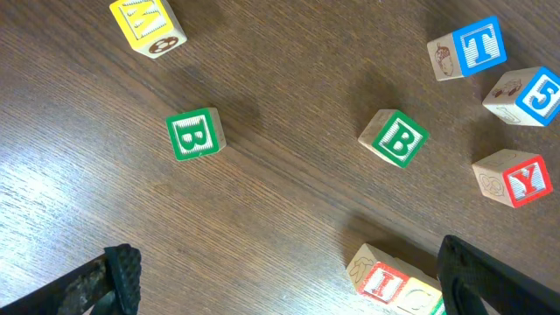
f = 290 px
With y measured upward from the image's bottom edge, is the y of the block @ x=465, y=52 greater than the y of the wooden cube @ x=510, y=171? yes
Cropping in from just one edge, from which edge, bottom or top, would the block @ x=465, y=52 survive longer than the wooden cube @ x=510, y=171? bottom
